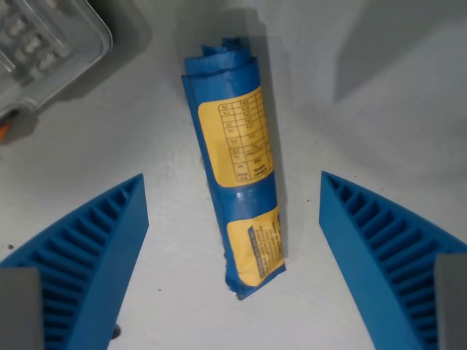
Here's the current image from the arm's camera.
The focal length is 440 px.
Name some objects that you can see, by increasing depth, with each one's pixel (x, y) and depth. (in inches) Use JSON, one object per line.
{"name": "clear plastic container", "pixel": [45, 45], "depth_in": 8.5}
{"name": "blue plastic wrapper", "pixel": [223, 90], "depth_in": 8.6}

